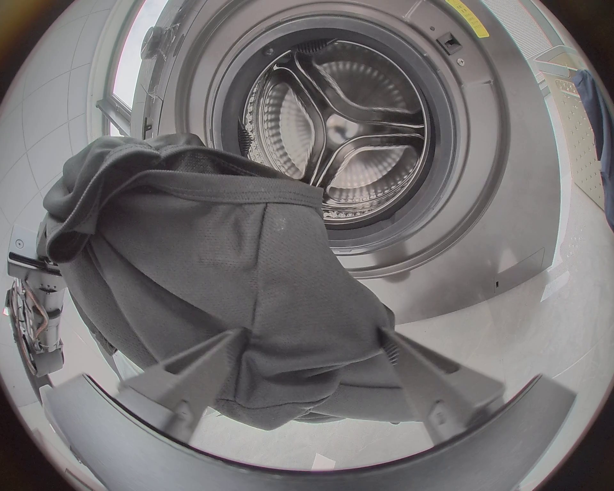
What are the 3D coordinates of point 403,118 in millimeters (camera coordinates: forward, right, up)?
(318, 242, 320)

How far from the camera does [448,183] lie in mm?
153

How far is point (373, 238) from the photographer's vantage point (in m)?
0.247

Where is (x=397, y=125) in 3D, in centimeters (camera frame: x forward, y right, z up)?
(33.2, 22.7, 30.6)

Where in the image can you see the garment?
[255, 268]

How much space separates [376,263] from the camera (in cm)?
29.1

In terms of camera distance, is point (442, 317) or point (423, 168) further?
point (442, 317)

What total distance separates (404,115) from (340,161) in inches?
8.47

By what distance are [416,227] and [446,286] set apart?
161mm

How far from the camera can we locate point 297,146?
17.92 inches

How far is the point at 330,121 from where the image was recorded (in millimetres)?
363

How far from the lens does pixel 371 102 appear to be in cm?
31.4

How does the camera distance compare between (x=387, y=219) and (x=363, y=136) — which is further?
(x=363, y=136)

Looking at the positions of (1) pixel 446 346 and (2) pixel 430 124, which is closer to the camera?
(2) pixel 430 124

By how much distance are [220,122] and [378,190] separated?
0.451 m

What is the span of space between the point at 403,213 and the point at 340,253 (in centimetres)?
12.2

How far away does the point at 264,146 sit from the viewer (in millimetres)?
470

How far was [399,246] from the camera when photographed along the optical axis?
0.817 ft
